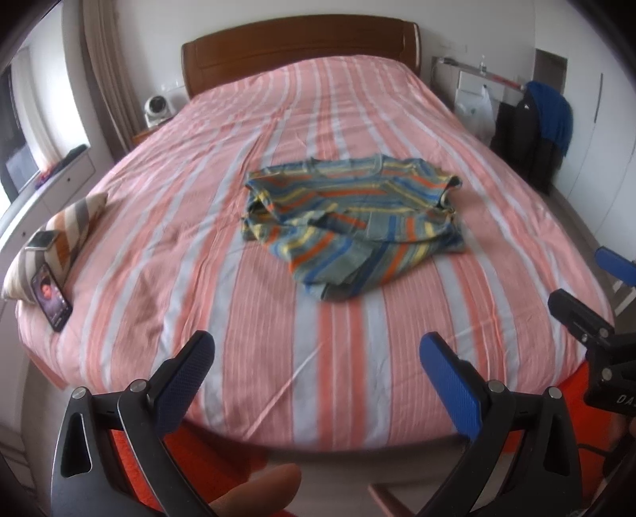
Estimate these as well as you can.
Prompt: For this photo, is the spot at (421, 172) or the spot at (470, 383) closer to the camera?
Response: the spot at (470, 383)

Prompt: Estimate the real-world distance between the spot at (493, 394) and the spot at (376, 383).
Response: ~20.1 cm

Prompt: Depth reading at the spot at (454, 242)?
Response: ~32.0 cm

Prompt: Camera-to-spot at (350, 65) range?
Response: ~116.8 cm

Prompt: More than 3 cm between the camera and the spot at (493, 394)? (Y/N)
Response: Y

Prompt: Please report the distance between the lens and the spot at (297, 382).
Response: ~24.4 cm

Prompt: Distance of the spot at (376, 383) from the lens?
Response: ~23.7 cm

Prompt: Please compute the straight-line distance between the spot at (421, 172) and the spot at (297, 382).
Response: ~46.3 cm

